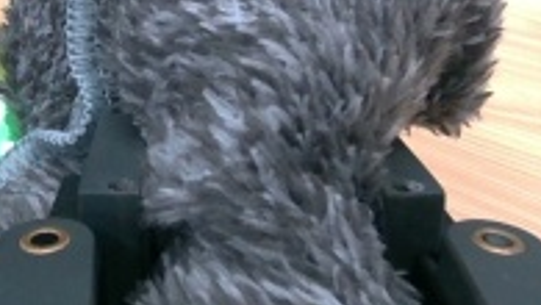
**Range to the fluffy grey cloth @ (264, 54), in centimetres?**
7 centimetres.

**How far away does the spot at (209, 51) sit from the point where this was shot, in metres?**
0.08 metres.

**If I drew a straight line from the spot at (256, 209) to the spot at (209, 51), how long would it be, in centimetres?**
2 centimetres.

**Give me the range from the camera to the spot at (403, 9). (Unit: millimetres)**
76 millimetres.

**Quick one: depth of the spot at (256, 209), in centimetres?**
7 centimetres.

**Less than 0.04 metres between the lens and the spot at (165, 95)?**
No.

